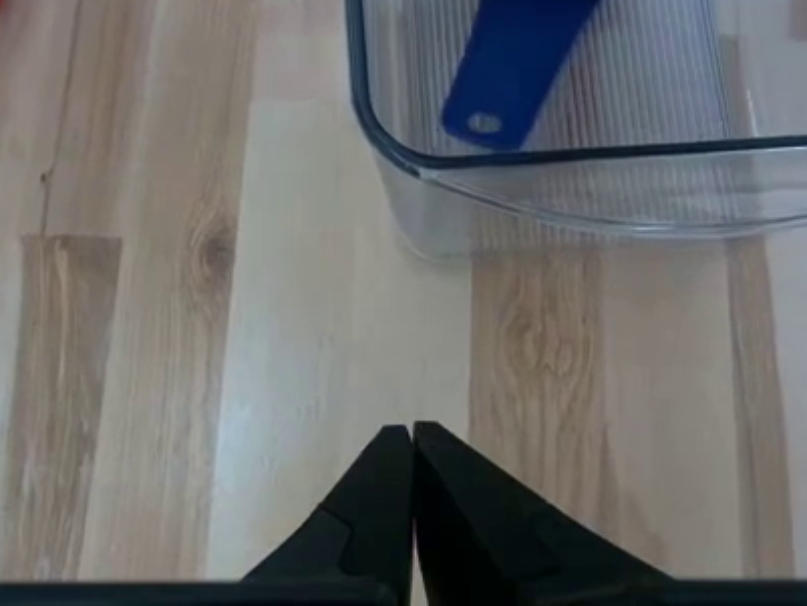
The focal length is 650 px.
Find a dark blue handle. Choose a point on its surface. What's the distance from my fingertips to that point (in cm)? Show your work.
Where the fingertips would meet: pixel (409, 453), depth ≈ 11.0 cm
Dark blue handle: pixel (536, 9), depth ≈ 25.6 cm
Forward = object depth - fingertip depth = 25.6 - 11.0 = 14.6 cm
Right of the fingertips ≈ 6.4 cm
Down from the fingertips ≈ -15.0 cm
Distance = sqrt(forward^2 + right^2 + down^2) = sqrt(14.6^2 + 6.4^2 + (-15.0)^2) = 21.9 cm
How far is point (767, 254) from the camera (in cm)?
23.1
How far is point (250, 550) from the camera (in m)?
0.222
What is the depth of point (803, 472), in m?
0.216
